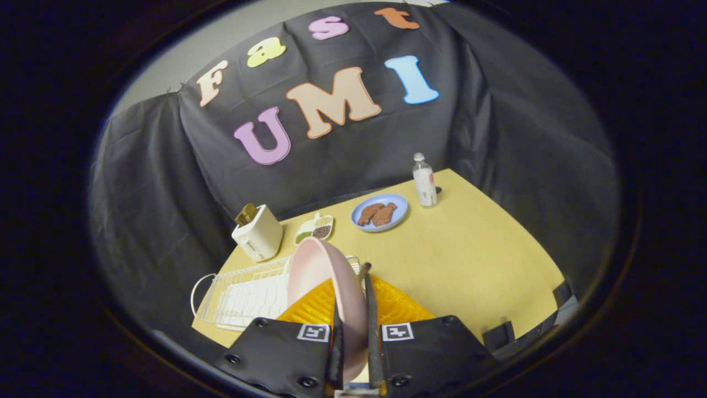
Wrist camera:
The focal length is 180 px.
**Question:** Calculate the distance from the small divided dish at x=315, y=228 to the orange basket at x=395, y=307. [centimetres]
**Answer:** 60.4

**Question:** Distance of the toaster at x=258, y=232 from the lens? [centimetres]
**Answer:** 56.9

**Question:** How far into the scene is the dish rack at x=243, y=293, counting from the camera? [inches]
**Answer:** 17.5

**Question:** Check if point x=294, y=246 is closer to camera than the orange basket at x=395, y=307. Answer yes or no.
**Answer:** no

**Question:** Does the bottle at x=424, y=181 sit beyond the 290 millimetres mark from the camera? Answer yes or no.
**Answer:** yes

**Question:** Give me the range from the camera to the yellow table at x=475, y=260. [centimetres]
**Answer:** 32.8

